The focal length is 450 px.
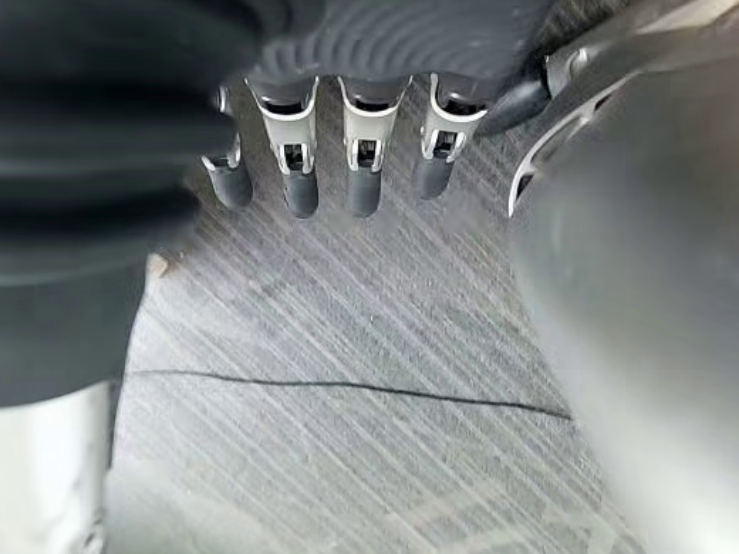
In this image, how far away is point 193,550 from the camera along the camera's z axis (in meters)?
1.357

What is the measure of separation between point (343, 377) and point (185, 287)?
0.375 m

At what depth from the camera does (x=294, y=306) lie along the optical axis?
0.845 m

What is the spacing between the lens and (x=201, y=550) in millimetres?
1345

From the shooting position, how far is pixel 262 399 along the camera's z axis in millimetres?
984

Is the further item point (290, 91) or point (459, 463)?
point (459, 463)

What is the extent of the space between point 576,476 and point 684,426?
0.889m

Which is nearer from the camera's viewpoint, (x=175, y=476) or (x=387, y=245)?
(x=387, y=245)

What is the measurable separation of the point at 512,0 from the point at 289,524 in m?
1.305

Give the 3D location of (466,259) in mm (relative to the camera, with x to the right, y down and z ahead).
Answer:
(150, -27, 713)

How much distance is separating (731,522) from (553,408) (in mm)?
787

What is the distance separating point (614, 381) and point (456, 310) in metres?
0.671

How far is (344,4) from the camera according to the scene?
72mm

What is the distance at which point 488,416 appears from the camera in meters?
0.838

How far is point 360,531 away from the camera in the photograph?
3.569 feet

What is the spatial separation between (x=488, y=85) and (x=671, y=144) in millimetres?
44

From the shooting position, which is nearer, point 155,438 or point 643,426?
point 643,426

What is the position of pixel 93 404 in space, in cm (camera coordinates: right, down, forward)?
(-4.1, 1.9, 6.4)

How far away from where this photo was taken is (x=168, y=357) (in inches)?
39.77

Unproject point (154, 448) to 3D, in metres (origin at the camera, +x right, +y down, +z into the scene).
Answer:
(-0.589, 0.469, 1.182)

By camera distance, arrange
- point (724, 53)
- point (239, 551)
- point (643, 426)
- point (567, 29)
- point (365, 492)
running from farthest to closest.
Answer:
1. point (239, 551)
2. point (365, 492)
3. point (567, 29)
4. point (724, 53)
5. point (643, 426)

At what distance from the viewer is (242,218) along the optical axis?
2.595 ft

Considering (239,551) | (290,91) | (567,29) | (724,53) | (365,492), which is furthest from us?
(239,551)
